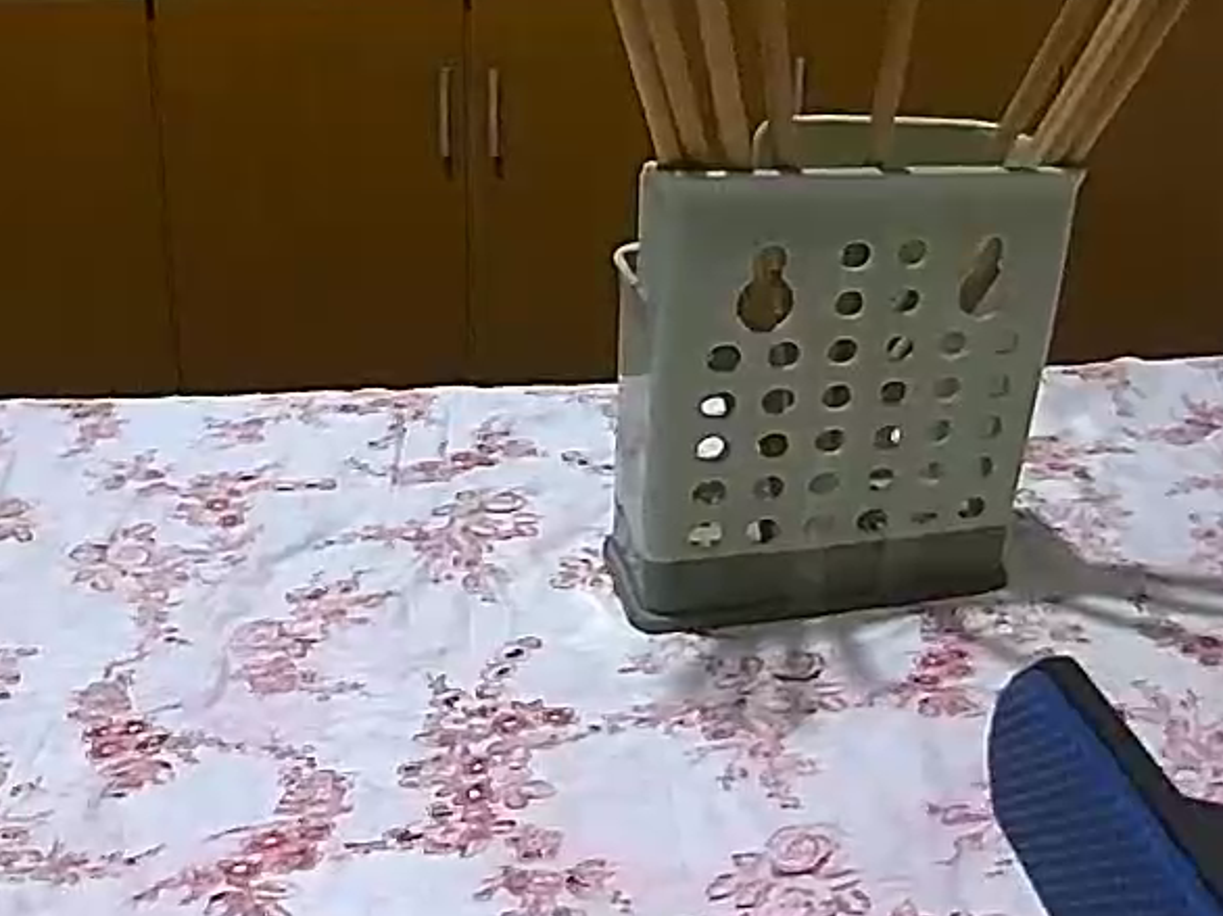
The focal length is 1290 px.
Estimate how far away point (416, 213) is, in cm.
160.7
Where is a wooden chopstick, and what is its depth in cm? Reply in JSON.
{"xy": [723, 80], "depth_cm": 32.8}
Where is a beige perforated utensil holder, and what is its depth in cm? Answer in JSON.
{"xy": [837, 334], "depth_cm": 35.9}
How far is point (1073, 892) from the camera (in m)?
0.094
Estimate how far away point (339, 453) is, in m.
0.501
